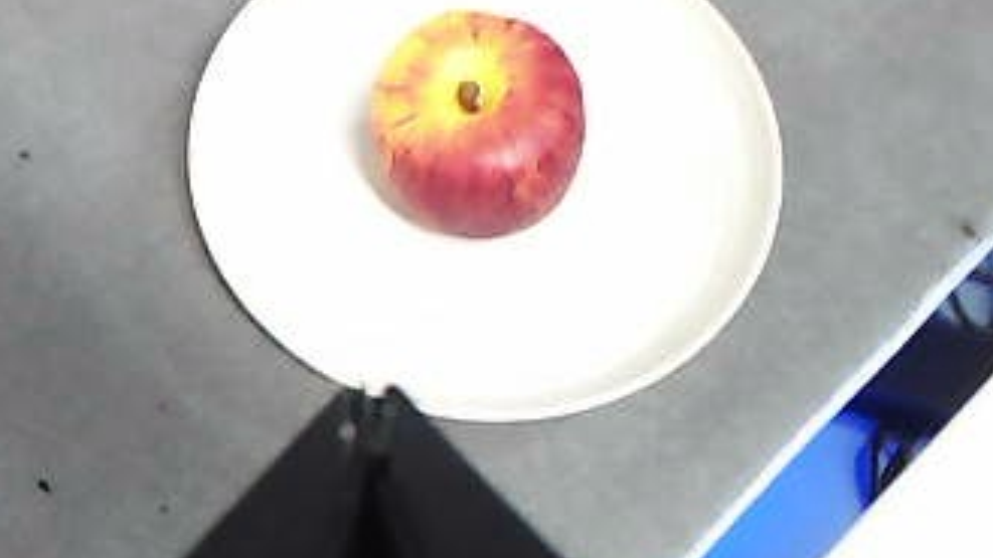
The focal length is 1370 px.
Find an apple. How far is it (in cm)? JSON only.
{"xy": [478, 95], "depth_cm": 44.4}
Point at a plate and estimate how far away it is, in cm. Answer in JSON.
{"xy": [559, 318], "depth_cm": 44.6}
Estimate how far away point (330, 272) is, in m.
0.45
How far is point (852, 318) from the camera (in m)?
0.45
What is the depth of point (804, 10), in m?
0.52
